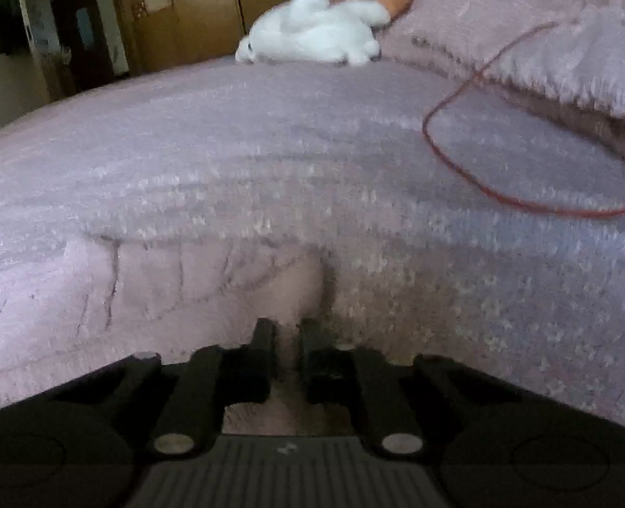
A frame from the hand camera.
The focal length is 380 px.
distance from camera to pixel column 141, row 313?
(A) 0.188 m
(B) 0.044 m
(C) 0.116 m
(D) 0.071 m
A
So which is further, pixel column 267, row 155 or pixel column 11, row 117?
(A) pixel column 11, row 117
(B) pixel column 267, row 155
A
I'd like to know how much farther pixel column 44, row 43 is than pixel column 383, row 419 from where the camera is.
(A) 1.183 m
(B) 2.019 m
B
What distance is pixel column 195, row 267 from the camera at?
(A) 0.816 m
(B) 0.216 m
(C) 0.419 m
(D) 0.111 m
B
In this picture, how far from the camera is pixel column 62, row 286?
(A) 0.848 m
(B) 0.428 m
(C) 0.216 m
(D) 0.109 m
C
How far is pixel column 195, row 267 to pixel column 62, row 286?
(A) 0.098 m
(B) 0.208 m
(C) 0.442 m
A
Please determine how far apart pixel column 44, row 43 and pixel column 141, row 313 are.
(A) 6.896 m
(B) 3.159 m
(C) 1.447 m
B
